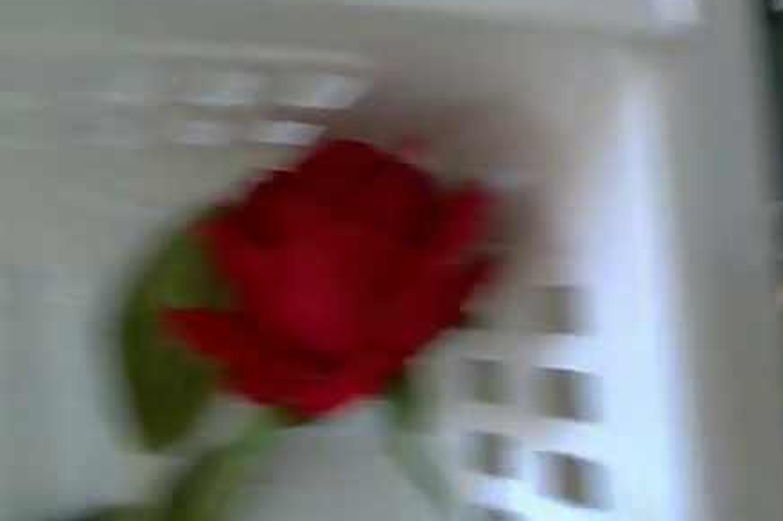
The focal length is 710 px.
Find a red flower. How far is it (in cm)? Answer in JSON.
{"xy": [331, 281], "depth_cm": 16.9}
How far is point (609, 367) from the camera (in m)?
0.190
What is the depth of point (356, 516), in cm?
23.6
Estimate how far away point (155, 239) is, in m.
0.215
